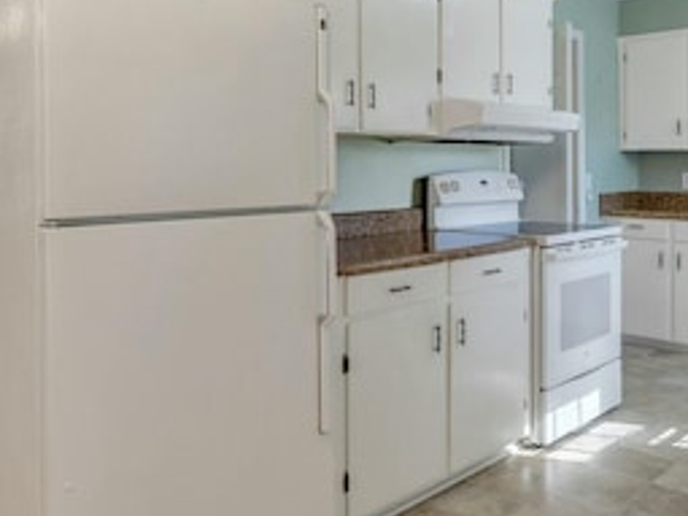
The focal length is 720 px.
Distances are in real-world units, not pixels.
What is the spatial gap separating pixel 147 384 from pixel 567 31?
13.4ft

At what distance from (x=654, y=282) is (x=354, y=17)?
3.15m

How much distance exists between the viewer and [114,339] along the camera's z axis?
1599mm

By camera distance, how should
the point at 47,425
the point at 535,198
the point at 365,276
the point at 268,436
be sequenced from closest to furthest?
the point at 47,425
the point at 268,436
the point at 365,276
the point at 535,198

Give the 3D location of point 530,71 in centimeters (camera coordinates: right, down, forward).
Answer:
(100, -101, 375)

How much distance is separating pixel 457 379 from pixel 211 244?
1.47 m

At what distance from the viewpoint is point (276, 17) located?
181 cm

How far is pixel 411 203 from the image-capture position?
11.6 ft

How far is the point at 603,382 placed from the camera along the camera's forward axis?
12.2 feet

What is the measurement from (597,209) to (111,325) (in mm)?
4257

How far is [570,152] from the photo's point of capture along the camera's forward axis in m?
4.57

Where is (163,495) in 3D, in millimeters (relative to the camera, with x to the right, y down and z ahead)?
(-416, 533, 1732)

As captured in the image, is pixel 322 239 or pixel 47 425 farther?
pixel 322 239

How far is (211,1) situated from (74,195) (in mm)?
573

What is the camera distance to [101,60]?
1.50 meters

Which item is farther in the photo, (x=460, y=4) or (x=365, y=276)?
(x=460, y=4)

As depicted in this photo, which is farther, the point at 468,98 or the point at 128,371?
the point at 468,98

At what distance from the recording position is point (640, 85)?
16.9 ft

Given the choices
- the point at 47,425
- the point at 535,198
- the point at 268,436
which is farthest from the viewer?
the point at 535,198

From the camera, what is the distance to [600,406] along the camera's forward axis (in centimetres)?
370

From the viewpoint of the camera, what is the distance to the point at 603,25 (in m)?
5.12

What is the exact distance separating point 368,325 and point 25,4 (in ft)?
4.89

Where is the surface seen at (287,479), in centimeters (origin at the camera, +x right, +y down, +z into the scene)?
(-15, 57, 200)
